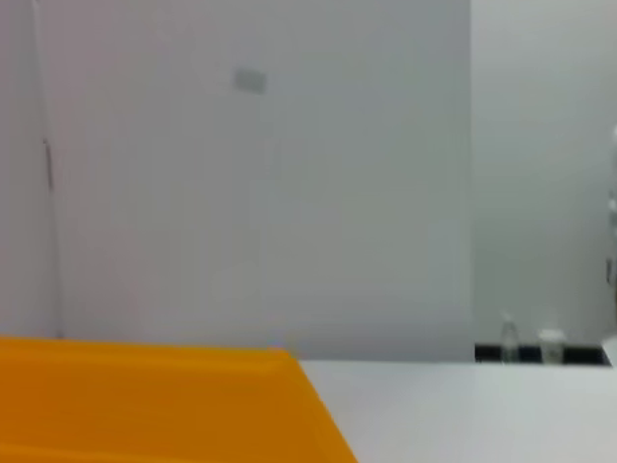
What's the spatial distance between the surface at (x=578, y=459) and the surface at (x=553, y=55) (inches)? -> 89.7 in
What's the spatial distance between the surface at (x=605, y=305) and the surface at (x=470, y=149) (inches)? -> 88.1 in
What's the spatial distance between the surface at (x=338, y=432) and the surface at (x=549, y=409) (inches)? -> 10.7 in
